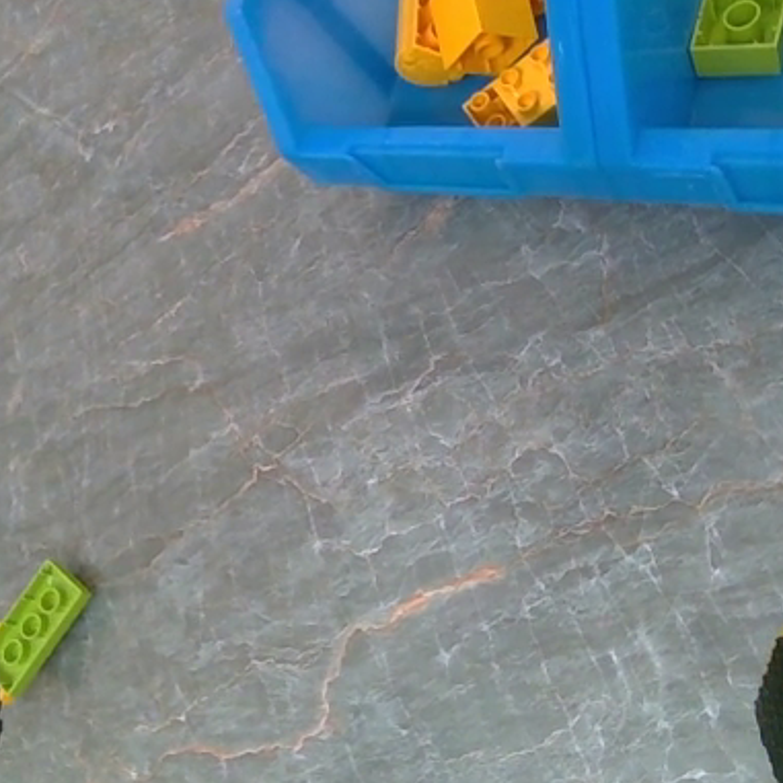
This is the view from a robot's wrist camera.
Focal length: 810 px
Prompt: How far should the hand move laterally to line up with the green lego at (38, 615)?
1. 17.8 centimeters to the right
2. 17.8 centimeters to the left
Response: 2.

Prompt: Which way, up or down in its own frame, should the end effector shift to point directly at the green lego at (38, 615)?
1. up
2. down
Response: 2.

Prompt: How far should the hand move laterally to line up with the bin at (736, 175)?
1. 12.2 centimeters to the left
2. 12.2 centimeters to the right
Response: 2.

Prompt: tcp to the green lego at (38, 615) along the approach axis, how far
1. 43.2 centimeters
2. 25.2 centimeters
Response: 2.

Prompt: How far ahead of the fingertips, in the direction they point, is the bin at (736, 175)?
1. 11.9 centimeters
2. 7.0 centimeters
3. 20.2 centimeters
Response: 3.

